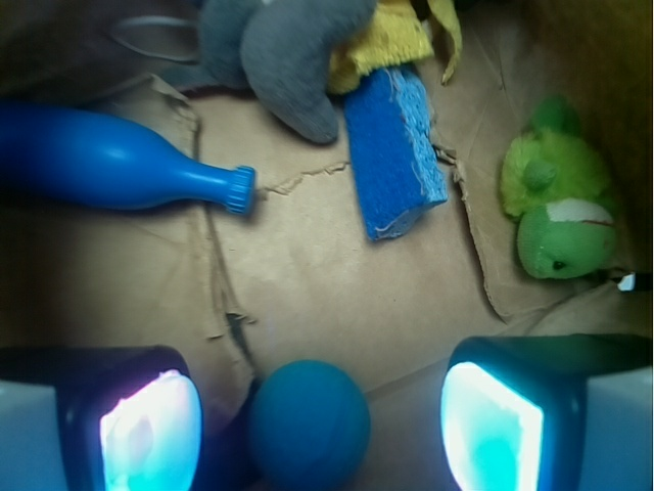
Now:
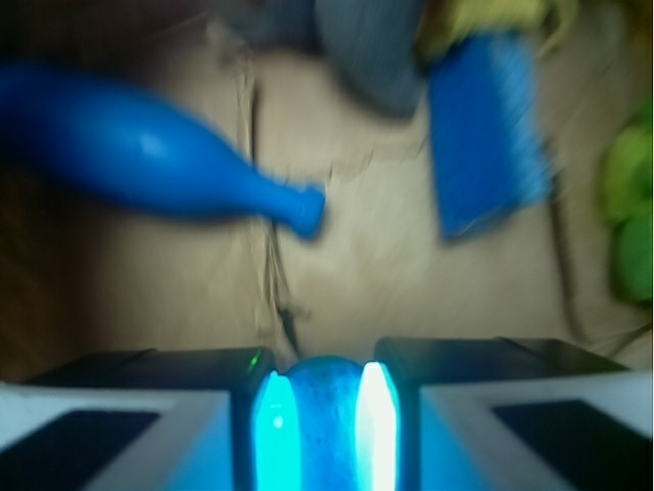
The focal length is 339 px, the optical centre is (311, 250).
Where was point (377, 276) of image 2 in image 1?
[316, 279]
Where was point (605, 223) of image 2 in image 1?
[506, 218]
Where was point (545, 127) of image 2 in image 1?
[448, 141]
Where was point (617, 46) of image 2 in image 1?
[511, 65]
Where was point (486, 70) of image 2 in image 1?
[390, 97]
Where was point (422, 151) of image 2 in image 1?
[345, 171]
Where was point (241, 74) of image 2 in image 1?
[180, 106]
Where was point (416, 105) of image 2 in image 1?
[337, 132]
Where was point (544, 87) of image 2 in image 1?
[445, 107]
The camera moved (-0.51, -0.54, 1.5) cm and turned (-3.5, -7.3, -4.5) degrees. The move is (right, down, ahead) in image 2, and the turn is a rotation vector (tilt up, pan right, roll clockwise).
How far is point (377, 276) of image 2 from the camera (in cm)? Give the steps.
Same point in image 1: (316, 279)
Lens distortion: small
Corrected for the turn = (316, 279) rotated by (3.5, 7.3, 4.5) degrees = (358, 260)
Disparity in x = 358 - 377 = -19 px
Pixels from centre = 358 - 311 = 47 px
Depth = (focal length * move right - pixels from centre * move ahead) / disparity = (339 * (-0.51) - 47 * 1.5) / (-19) = (-172.89 - 70.5) / (-19) = -243.39 / (-19) = 12.8 cm
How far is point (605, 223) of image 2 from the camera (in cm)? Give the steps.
Same point in image 1: (506, 218)
Lens distortion: too large to triangulate
Depth ≈ 11.9 cm
